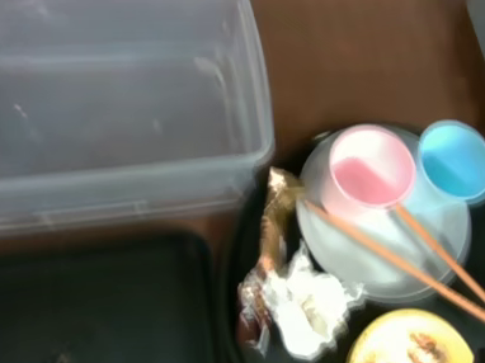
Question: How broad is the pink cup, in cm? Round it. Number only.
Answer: 8

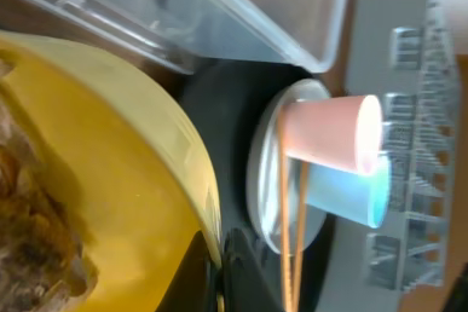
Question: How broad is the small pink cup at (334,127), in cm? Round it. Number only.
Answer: 6

